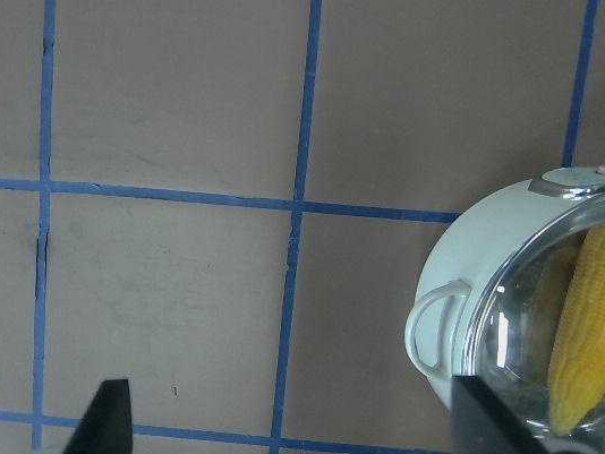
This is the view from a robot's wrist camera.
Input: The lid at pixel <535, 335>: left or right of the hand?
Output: Right
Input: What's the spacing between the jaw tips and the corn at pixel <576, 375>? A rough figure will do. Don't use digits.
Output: Thirty-six centimetres
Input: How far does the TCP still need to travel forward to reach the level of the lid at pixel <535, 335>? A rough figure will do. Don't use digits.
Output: Thirty centimetres
